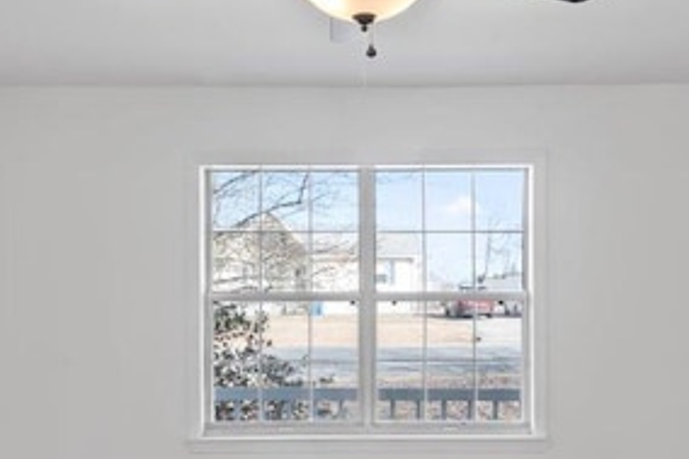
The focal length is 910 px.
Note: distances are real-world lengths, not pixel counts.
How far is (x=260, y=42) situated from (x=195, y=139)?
0.90 meters

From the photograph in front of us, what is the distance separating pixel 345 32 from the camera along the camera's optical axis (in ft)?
9.65

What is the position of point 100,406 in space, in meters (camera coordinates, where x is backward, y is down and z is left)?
(-4.38, 0.86, 1.18)

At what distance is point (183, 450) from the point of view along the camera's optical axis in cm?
435

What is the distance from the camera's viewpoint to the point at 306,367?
456cm

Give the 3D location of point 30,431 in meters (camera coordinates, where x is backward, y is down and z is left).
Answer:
(-4.38, 0.98, 1.52)

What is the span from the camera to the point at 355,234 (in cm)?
460

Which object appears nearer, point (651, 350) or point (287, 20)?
point (287, 20)

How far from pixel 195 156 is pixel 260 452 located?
148 centimetres

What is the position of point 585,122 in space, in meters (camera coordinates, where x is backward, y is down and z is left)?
(-4.46, -0.51, -1.18)

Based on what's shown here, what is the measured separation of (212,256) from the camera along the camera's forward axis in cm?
460

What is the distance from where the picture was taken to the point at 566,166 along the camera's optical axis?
4440 millimetres

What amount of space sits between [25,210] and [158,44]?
48.3 inches

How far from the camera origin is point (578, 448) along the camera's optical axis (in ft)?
14.1

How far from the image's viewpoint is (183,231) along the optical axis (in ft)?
14.6

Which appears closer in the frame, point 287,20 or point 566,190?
point 287,20

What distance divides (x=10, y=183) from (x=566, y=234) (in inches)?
107

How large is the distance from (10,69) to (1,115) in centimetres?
40

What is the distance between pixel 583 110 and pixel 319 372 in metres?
1.84

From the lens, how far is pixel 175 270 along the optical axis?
14.6ft
